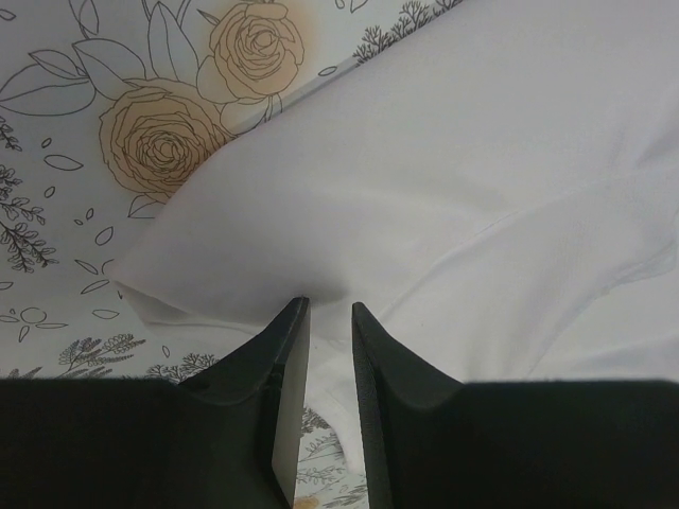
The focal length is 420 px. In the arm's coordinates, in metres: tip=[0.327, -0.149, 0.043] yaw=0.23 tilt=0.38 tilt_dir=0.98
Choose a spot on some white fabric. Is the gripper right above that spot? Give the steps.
White fabric: pixel (477, 182)
Going straight down, the gripper lands at: (311, 269)
Offset right in the image: about 0.068 m
Offset up in the image: about 0.030 m
Image right, in the arm's axes = (cos(yaw), sin(yaw)) = (cos(0.23), sin(0.23)) = (0.974, 0.228)
Image up, in the arm's axes = (-sin(yaw), cos(yaw)) = (-0.228, 0.974)
Move = offset right * image right + offset up * image up = 0.068 * (0.974, 0.228) + 0.030 * (-0.228, 0.974) = (0.059, 0.045) m
New position = tip + move = (0.327, -0.149) + (0.059, 0.045) = (0.386, -0.104) m
Distance to move = sqrt(0.059^2 + 0.045^2) = 0.074 m
Lined up (within 0.02 m)? 0.074 >= 0.02, so no
